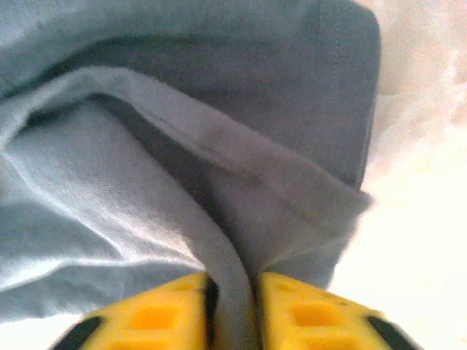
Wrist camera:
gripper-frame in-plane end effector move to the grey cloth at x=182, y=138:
Left 2 cm; up 4 cm
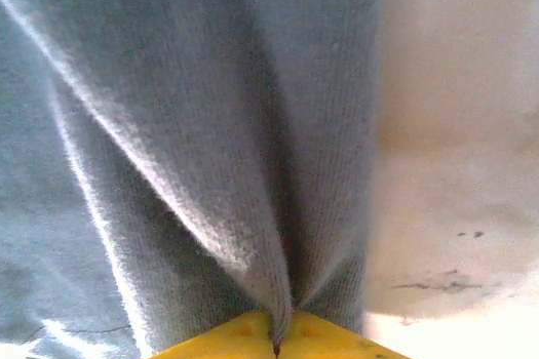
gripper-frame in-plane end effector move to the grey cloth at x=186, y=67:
Left 2 cm; up 6 cm
